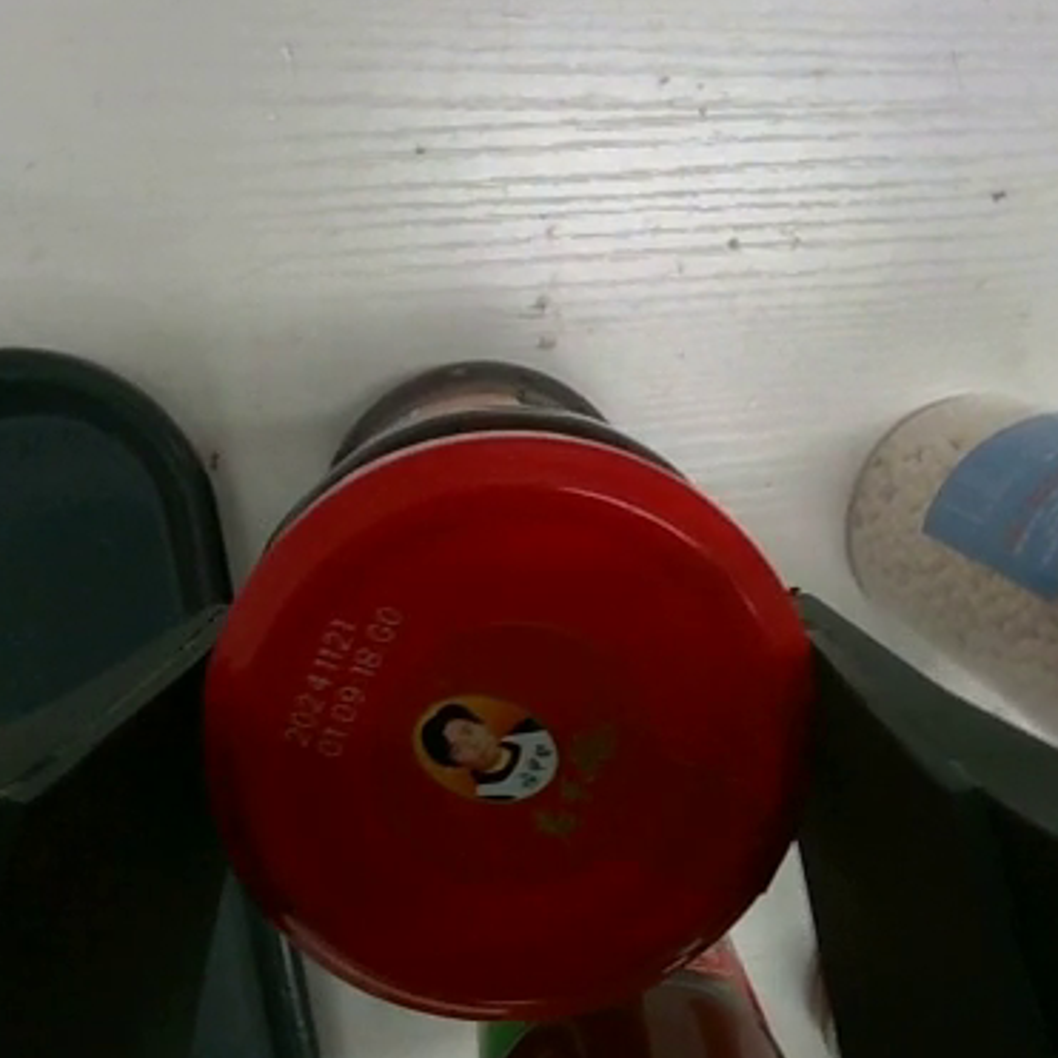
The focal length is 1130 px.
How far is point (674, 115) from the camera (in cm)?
23.9
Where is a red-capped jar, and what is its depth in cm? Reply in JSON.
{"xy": [506, 688], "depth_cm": 11.5}
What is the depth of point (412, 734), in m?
0.115
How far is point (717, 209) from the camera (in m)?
0.243
